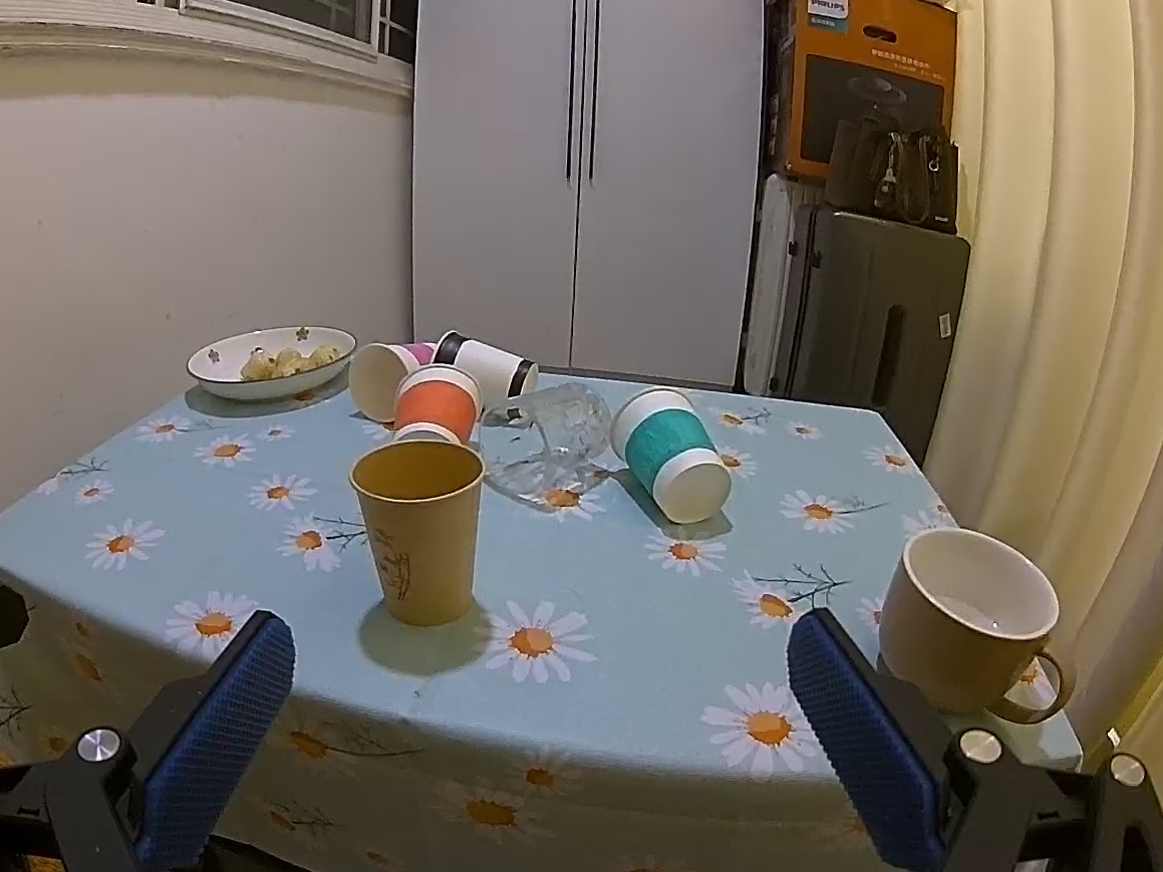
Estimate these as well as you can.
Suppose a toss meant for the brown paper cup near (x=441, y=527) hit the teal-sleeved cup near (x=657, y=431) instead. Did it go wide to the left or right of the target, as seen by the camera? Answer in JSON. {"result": "right"}
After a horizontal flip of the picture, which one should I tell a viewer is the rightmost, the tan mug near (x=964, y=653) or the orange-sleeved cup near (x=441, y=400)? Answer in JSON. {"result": "the orange-sleeved cup"}
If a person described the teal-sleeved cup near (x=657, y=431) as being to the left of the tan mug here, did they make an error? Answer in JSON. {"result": "no"}
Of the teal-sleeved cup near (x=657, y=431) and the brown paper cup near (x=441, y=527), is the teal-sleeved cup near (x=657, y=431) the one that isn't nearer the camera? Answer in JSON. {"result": "yes"}
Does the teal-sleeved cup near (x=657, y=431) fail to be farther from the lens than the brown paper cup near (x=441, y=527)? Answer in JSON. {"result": "no"}
